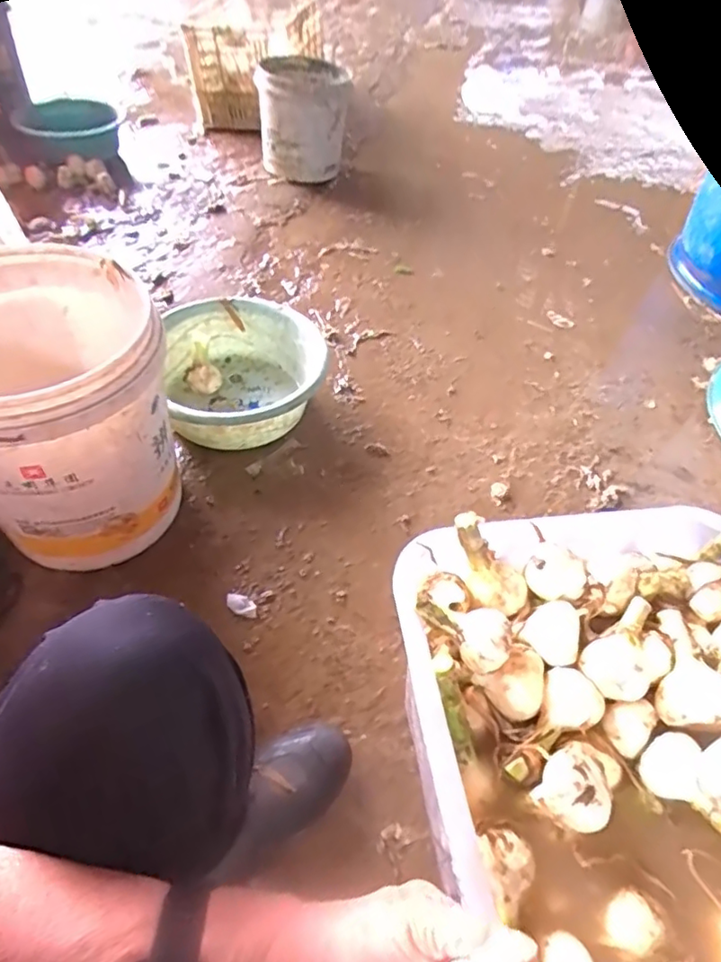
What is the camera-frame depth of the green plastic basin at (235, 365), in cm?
106.2
